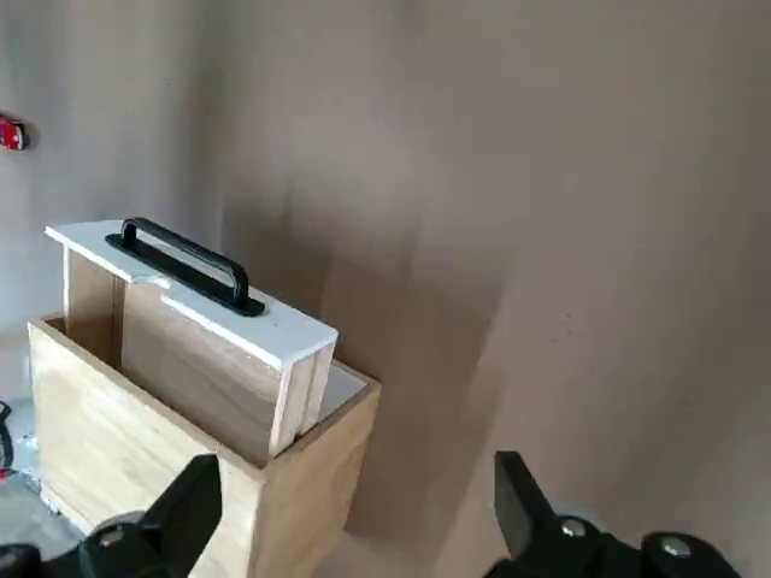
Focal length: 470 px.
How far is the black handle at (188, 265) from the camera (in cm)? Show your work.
Physical size ≈ 4.0 cm
Edges: (180, 282), (199, 245)
Size in pixels = √((199 - 180)² + (282 - 245)²) = 42 px
Depth = focal length × physical size / size in pixels = 470 × 4.0 / 42 = 44.8 cm
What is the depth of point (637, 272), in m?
0.398
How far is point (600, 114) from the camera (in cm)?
38.4
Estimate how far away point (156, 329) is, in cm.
53.5
